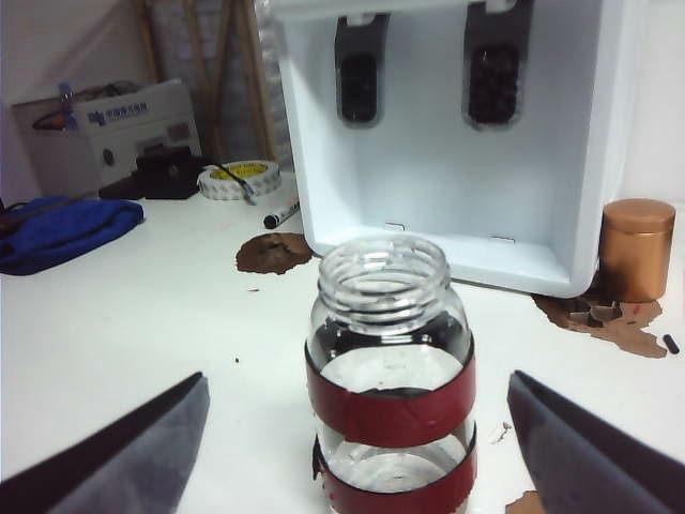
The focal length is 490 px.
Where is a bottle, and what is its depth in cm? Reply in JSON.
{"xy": [391, 365], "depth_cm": 15.6}
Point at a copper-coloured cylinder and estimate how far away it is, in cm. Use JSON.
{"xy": [637, 250], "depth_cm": 34.8}
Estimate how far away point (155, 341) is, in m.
0.373
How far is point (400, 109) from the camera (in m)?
0.407
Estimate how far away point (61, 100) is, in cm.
175.4
